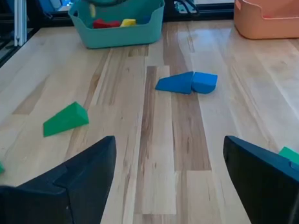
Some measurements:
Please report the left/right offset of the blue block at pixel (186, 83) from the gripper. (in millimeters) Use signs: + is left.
-44
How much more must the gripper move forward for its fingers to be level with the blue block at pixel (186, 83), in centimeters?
24
